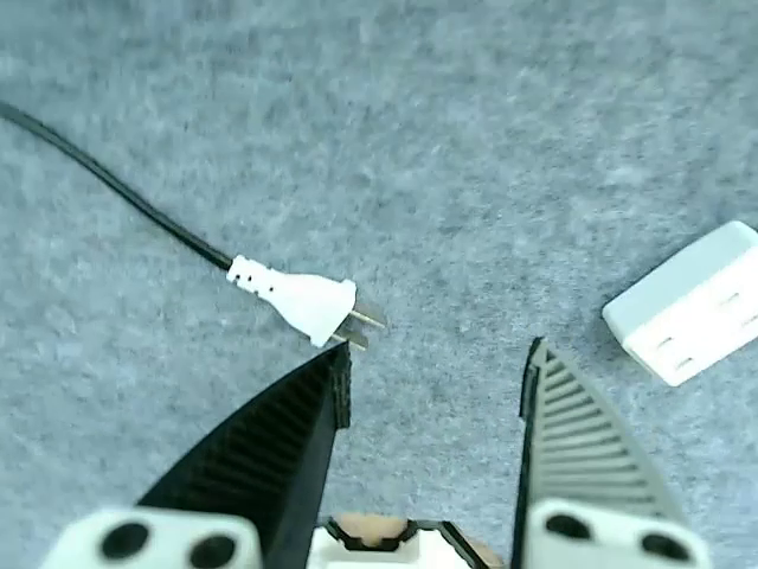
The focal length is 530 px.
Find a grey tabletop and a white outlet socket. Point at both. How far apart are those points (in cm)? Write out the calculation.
Grey tabletop: pixel (496, 142), depth ~ 15.0 cm
White outlet socket: pixel (692, 302), depth ~ 15.6 cm
Gap in the image plane ~ 7.3 cm
Depth gap = 15.6 - 15.0 = 0.6 cm
Distance = sqrt(gap in the image plane**2 + depth gap**2) = sqrt(7.3**2 + 0.6**2) = 7.3 cm
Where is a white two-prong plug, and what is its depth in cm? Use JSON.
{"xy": [296, 305], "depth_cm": 17.8}
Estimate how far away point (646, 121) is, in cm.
14.6
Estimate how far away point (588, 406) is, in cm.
10.4
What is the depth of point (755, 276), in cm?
15.1
